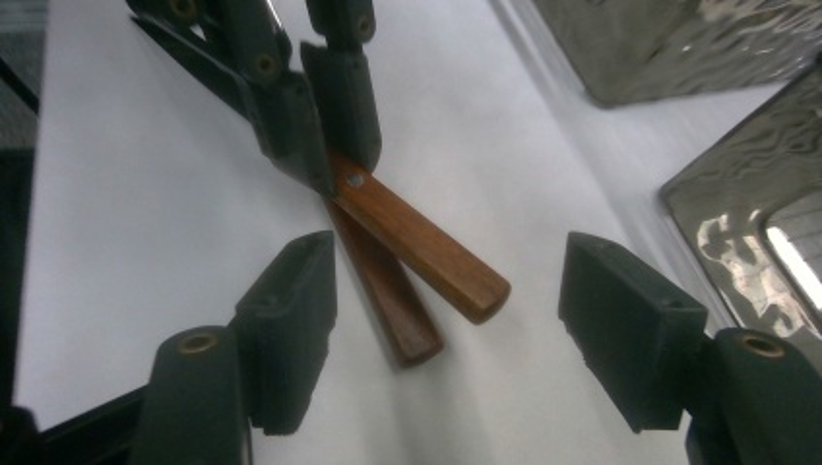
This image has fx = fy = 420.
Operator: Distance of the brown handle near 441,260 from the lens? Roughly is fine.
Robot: about 11 centimeters
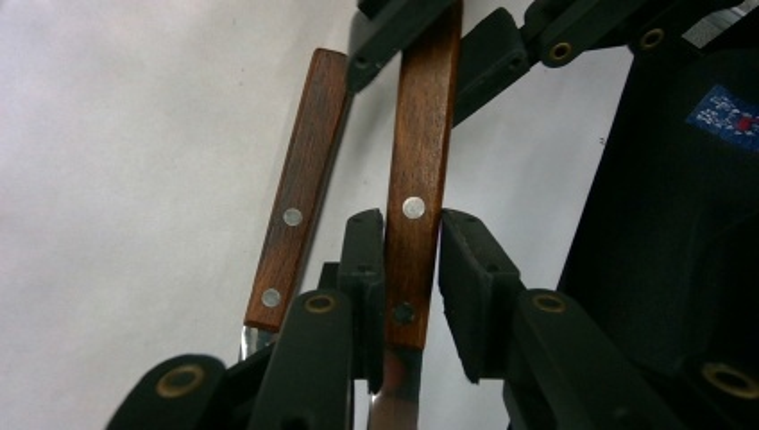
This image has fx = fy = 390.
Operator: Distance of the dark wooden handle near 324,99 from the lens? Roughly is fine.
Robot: about 14 centimeters
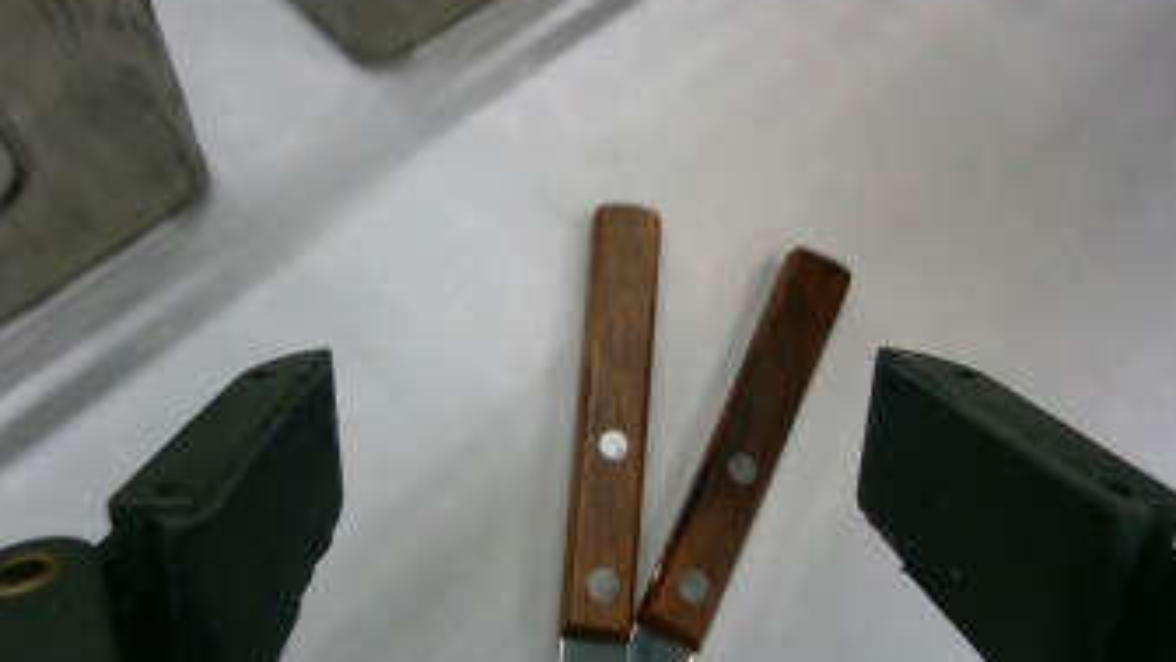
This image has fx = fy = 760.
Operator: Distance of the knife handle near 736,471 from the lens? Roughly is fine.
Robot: about 16 centimeters
